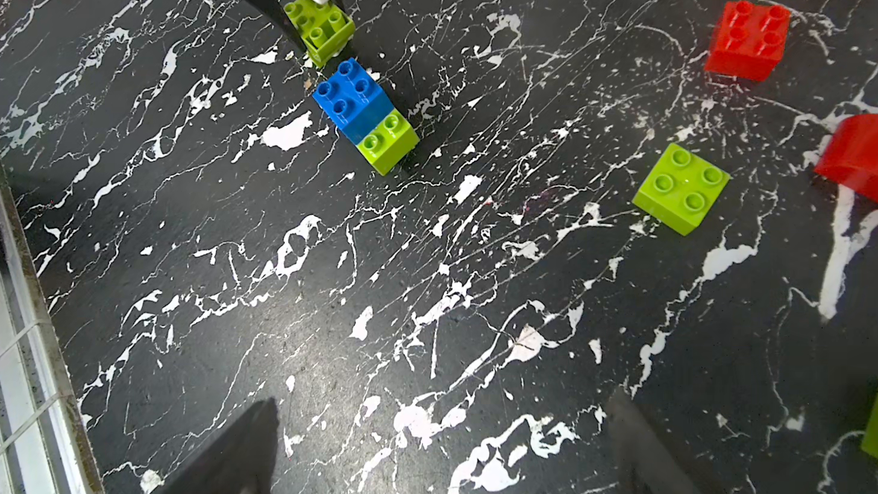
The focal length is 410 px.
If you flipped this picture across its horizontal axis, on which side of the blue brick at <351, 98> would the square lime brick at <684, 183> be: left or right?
right
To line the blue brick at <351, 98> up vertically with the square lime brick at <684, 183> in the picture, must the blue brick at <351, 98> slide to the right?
yes
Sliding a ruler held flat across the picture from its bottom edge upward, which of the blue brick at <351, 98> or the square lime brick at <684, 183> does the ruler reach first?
the square lime brick
